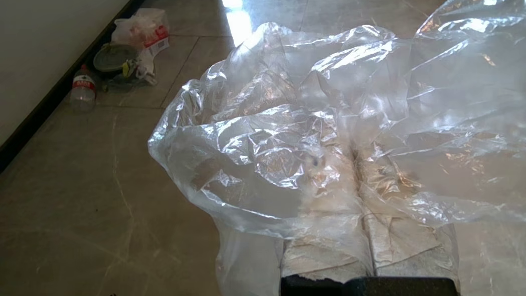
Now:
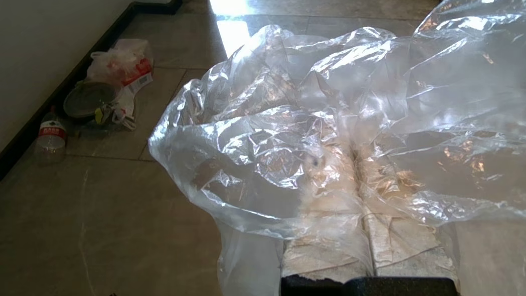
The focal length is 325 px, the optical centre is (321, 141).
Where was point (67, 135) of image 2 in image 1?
[97, 89]
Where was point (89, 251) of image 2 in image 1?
[122, 177]
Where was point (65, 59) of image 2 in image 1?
[92, 26]
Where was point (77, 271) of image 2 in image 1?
[113, 191]
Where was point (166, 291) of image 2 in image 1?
[190, 204]
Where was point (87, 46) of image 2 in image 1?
[109, 16]
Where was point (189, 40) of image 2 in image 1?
[200, 13]
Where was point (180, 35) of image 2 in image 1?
[192, 9]
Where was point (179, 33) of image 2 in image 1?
[190, 8]
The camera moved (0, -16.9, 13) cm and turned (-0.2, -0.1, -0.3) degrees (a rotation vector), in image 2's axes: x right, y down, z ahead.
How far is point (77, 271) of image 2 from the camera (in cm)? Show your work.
Same point in image 1: (113, 191)
Lens distortion: small
With the camera's turn undone = (113, 191) rotated by (0.2, 0.1, 0.3) degrees = (114, 189)
Parallax in y = 189 − 271 = -82 px
Pixels from centre = 189 − 141 = 48 px
Depth = (focal length × move down − pixels from centre × move ahead) / parallax = (325 × (-16.9) − 48 × 13) / (-82) = (-5492.5 − 624) / (-82) = -6116.5 / (-82) = 74.6 cm
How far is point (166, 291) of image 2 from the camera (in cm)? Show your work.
Same point in image 1: (190, 204)
Lens distortion: small
With the camera's turn undone = (190, 204) rotated by (0.2, 0.1, 0.3) degrees = (190, 202)
Parallax in y = 202 − 291 = -89 px
Pixels from centre = 202 − 141 = 61 px
Depth = (focal length × move down − pixels from centre × move ahead) / parallax = (325 × (-16.9) − 61 × 13) / (-89) = (-5492.5 − 793) / (-89) = -6285.5 / (-89) = 70.6 cm
